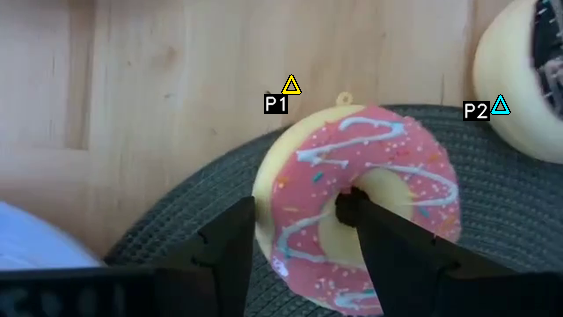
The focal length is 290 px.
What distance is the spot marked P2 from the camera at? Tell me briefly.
4.8 inches, roughly.
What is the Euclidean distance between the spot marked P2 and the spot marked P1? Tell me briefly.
The distance is about 3.6 inches.
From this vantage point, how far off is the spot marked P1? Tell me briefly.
I'd say 5.4 inches.
